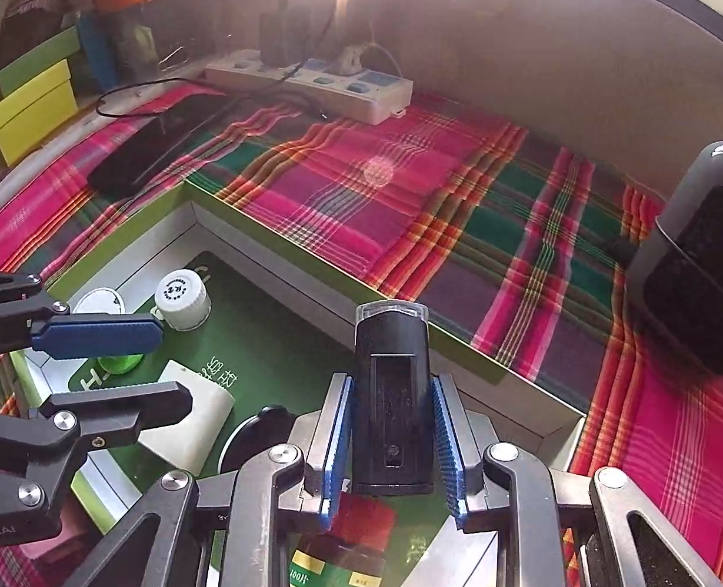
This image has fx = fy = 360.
How far off is point 587,258 from point 613,230? I need it in centimetres. Leave out the unit. -> 5.6
Which of point 587,258 or point 340,53 is the shorter distance from the camera? -> point 587,258
Which is at less depth: point 237,65 or point 127,473? -> point 127,473
Estimate the camera's range to point 182,449. I need it in centimetres. Leave out the unit. -> 12.0
